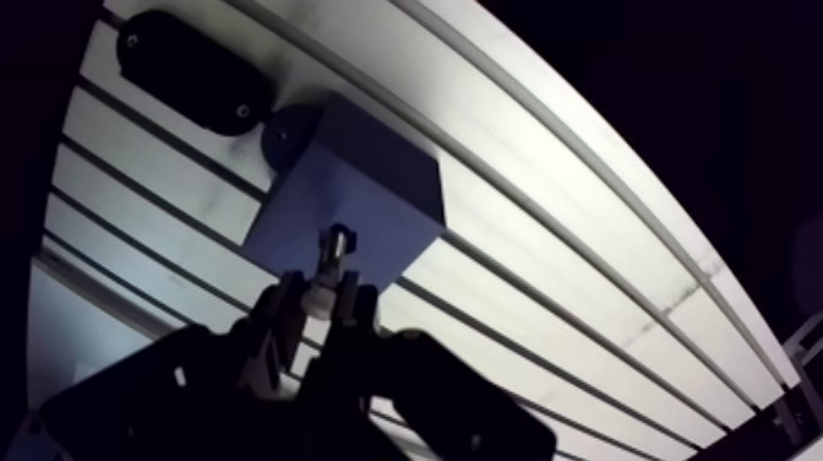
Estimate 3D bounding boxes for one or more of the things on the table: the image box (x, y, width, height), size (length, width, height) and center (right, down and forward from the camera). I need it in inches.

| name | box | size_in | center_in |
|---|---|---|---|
| black plastic part | [116, 10, 157, 126] | [4.0, 1.7, 0.6] | [-4.9, -3.6, 9.2] |

